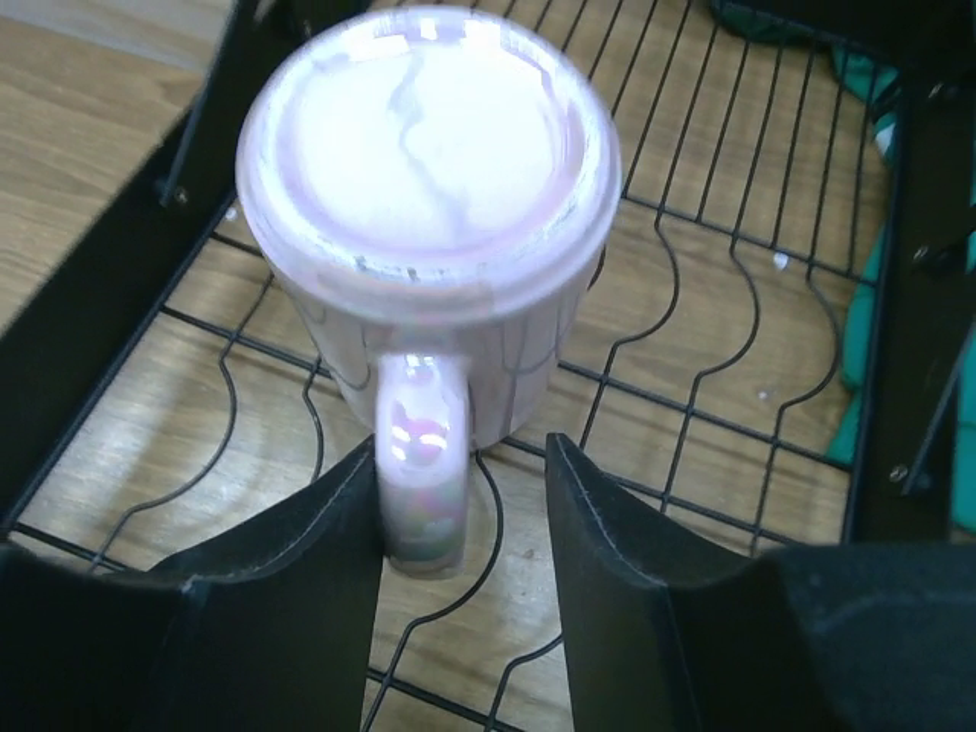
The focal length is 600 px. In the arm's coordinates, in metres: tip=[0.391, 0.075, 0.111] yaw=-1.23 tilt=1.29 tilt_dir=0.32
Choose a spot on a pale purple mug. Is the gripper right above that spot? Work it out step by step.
Pale purple mug: pixel (427, 214)
Going straight down, the gripper lands at: (467, 448)
Offset right in the image ≈ -0.009 m
Offset up in the image ≈ 0.033 m
Image right, in the arm's axes = (cos(yaw), sin(yaw)) = (cos(-1.23), sin(-1.23)) = (0.334, -0.942)
Image up, in the arm's axes = (-sin(yaw), cos(yaw)) = (0.942, 0.334)
Move = offset right × image right + offset up × image up = -0.009 × (0.334, -0.942) + 0.033 × (0.942, 0.334) = (0.028, 0.019) m
Target = tip + move = (0.391, 0.075) + (0.028, 0.019) = (0.419, 0.094) m
Distance to move = √(0.028² + 0.019²) = 0.034 m
Lined up (within 0.02 m)? 0.034 ≥ 0.02, so no
